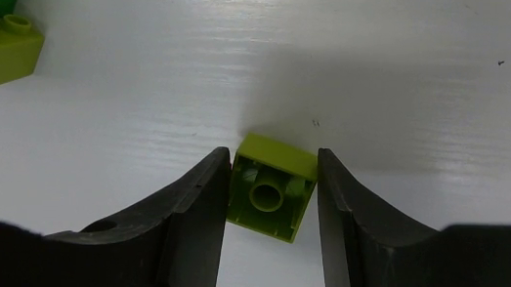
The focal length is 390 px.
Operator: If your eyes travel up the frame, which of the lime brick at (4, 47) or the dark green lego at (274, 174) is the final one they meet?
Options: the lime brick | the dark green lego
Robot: the lime brick
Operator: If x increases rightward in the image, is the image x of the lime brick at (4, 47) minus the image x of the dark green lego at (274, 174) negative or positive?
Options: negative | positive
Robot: negative
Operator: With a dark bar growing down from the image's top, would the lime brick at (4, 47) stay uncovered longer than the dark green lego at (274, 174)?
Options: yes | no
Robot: no
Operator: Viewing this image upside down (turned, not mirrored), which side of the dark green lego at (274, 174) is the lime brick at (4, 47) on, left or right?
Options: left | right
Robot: right
